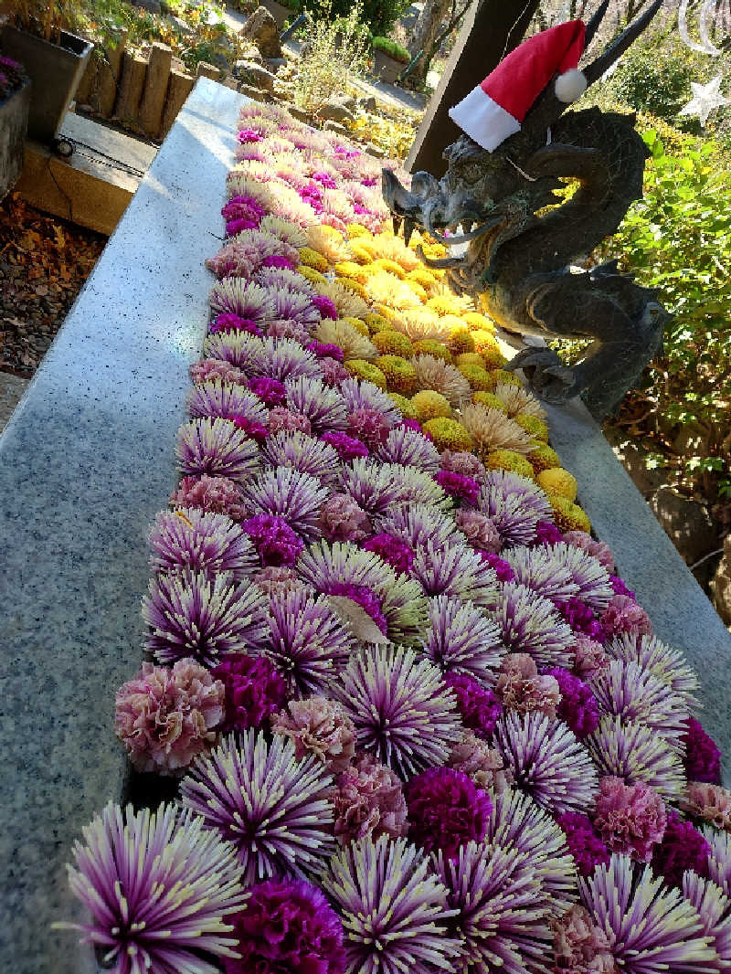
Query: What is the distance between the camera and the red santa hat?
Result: The depth is 95.7 centimeters.
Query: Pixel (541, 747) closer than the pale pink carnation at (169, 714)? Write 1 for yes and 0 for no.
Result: 0
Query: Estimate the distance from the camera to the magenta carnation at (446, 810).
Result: 45.9 centimeters, roughly.
